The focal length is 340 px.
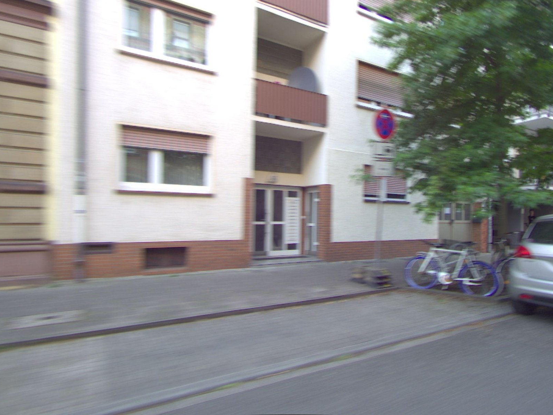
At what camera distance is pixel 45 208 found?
661 centimetres

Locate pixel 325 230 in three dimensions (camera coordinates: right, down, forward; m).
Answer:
(1.39, 0.62, 9.62)

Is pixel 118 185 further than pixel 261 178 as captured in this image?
No

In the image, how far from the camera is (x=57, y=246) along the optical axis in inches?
263

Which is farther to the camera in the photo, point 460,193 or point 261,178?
point 261,178

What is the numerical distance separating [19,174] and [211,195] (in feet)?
11.7

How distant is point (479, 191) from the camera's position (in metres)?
5.41

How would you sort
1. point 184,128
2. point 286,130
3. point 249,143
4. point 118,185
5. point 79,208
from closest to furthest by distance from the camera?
point 79,208
point 118,185
point 184,128
point 249,143
point 286,130

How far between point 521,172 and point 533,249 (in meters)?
5.41

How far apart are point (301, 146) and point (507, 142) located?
605 centimetres

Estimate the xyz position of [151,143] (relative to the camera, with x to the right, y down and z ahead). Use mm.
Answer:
(-2711, -1342, 7557)

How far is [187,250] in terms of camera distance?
7.79 meters

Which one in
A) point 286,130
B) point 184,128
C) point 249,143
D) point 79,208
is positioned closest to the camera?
point 79,208

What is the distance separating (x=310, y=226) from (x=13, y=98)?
7.76 m

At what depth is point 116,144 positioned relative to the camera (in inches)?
285

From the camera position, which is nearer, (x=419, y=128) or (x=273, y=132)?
(x=419, y=128)

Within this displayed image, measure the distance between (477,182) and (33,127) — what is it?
26.1 feet

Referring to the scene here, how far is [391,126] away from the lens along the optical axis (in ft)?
22.0

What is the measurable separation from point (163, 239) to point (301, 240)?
459 cm

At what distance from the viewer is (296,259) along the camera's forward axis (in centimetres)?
1080

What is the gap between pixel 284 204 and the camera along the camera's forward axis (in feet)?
34.5

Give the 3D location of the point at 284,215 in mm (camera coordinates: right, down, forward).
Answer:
(260, 255, 10531)

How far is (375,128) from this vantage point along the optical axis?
6534 mm
